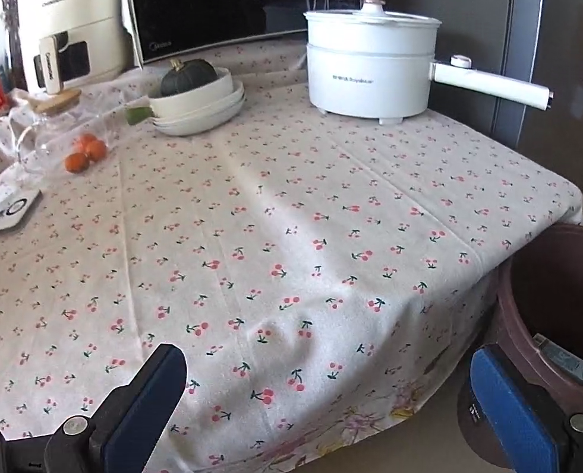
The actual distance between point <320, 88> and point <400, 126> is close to 14.9 cm.
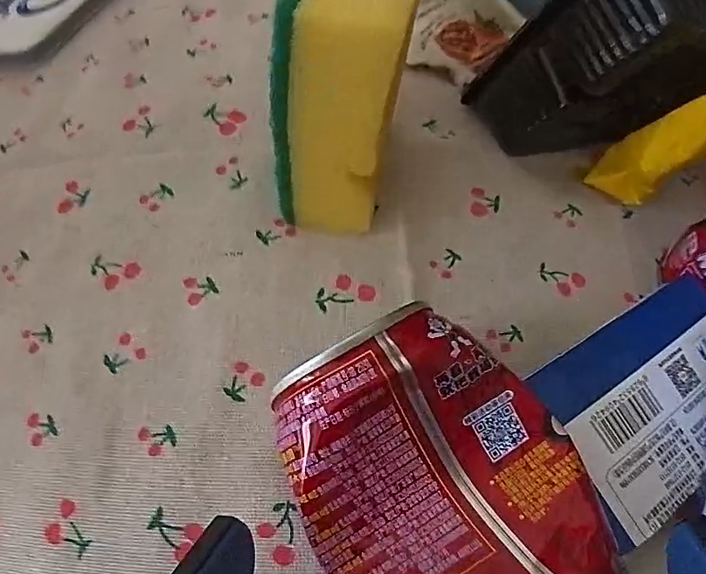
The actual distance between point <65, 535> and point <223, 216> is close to 11.1 cm.
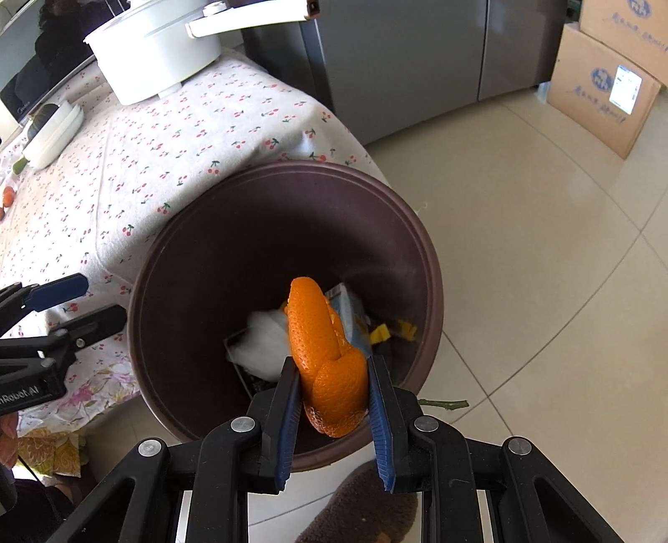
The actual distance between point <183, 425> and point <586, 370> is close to 58.8 cm.
